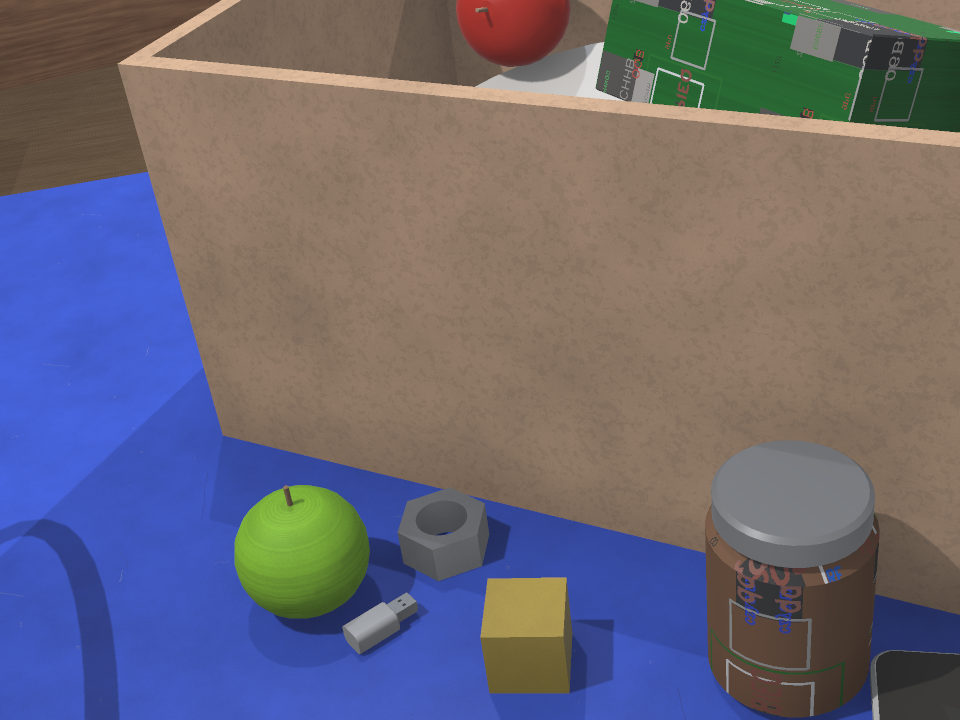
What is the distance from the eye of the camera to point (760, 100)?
572 mm

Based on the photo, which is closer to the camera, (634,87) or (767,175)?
(767,175)

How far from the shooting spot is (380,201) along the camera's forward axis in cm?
58.9

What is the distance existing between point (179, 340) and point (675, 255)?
0.40m

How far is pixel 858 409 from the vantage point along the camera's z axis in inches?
21.06

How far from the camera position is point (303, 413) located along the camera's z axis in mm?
696

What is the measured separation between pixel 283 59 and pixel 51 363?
0.26m

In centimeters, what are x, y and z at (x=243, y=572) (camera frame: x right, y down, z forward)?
(-10.6, 9.5, 59.2)

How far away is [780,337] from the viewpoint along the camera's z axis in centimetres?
53.3

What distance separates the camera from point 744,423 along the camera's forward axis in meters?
0.57

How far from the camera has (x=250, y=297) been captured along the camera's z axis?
2.179 ft

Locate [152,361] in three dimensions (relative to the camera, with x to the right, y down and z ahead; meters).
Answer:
(-0.201, 0.001, 0.810)

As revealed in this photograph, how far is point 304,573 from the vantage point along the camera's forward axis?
580mm

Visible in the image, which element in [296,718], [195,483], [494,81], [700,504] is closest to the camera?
[296,718]

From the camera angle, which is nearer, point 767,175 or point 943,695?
point 767,175

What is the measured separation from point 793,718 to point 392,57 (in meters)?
0.47

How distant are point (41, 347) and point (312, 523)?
335 mm
